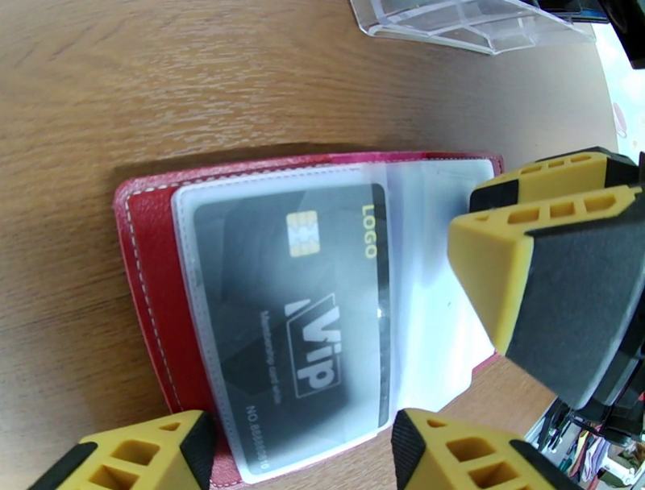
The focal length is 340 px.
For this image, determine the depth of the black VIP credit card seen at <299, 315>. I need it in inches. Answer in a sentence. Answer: The photo places the black VIP credit card seen at <299, 315> at a depth of 3.3 inches.
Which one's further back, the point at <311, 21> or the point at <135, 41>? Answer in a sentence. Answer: Between the point at <311, 21> and the point at <135, 41>, the more distant from the lens is the point at <311, 21>.
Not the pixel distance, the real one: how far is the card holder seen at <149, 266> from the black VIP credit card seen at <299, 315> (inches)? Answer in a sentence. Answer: In the real scene, the card holder seen at <149, 266> and the black VIP credit card seen at <299, 315> are separated by 1.5 inches, point to point.
